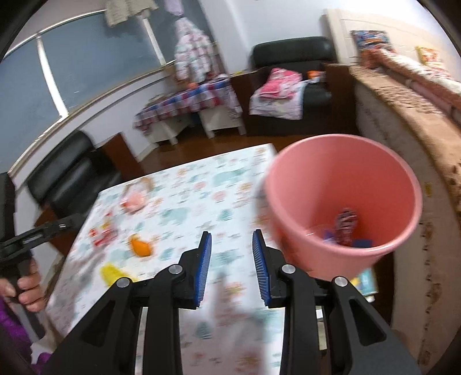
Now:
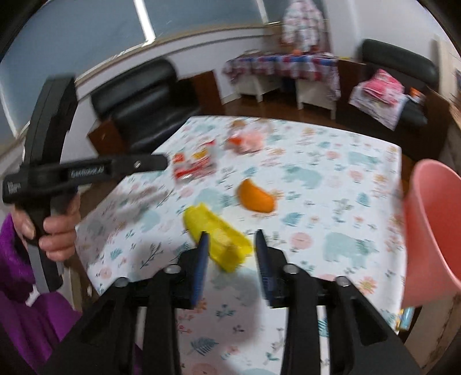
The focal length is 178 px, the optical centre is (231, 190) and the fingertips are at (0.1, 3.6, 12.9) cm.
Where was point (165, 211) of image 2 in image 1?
[94, 275]
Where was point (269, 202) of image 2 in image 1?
[146, 248]
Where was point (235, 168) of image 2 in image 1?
[130, 227]
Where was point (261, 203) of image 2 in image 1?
[142, 250]
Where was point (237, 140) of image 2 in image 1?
[125, 205]
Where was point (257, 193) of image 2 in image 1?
[138, 243]
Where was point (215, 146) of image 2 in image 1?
[111, 215]
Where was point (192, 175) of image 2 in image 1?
[104, 242]
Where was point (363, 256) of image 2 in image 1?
[226, 265]
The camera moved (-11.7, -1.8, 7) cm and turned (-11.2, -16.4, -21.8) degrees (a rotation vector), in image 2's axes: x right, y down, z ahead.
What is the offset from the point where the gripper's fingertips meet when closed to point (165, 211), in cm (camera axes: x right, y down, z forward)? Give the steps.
Match in image 1: (94, 275)
Lens distortion: too large to triangulate
Depth ≈ 25.7 cm
Right of the camera ≈ -10.0 cm
Down from the camera ≈ 3.2 cm
Offset = (right, down, depth) − fingertips = (-10.0, 3.2, 25.7) − (0.1, 3.6, 12.9) = (-10.1, -0.4, 12.8) cm
If I closed now, would that point be between the fingertips? no
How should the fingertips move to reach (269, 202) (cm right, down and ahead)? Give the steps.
Match in image 1: (146, 248)
Lens distortion: too large to triangulate
Depth ≈ 21.1 cm
Right of the camera = (x − centre x) × depth / focal length = (269 − 231) × 21.1 / 178 = 4.5 cm
Down from the camera = (y − centre y) × depth / focal length = (202 − 190) × 21.1 / 178 = 1.4 cm
Offset = (right, down, depth) − fingertips = (4.5, 1.4, 21.1) − (0.1, 3.6, 12.9) = (4.4, -2.2, 8.2) cm
If I closed now, would that point be between the fingertips? no
